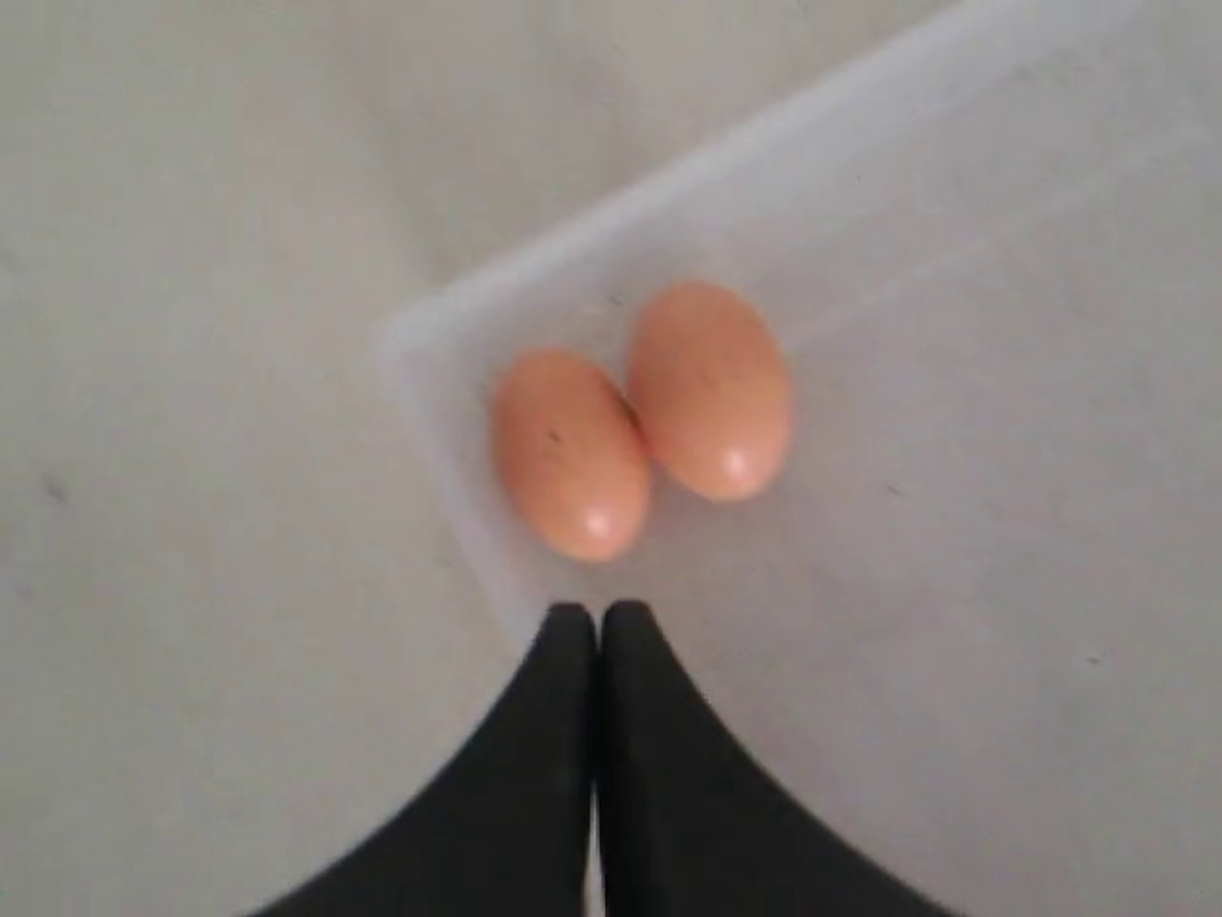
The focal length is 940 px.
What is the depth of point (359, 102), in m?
0.29
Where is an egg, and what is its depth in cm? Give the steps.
Location: (711, 386)
Edge pixels: (670, 289), (751, 493)
Size in the image = sqrt((751 - 670)^2 + (493 - 289)^2) = 219 px
Actual size: about 5.8 cm
Depth = focal length * actual size / size in the image = 940 * 5.8 / 219 = 24.9 cm
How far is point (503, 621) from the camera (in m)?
0.28
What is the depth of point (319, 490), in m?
0.29
